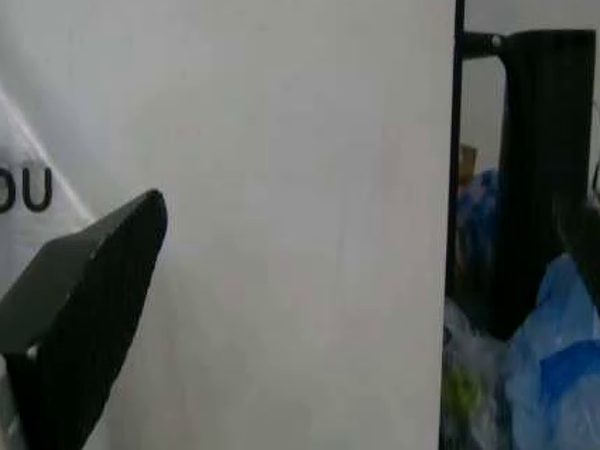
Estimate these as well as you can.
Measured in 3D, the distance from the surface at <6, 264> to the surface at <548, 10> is 2.370m.
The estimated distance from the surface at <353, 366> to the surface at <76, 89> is 0.357m.
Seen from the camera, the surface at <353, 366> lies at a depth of 0.518m.
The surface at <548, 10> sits 2.112m from the camera.
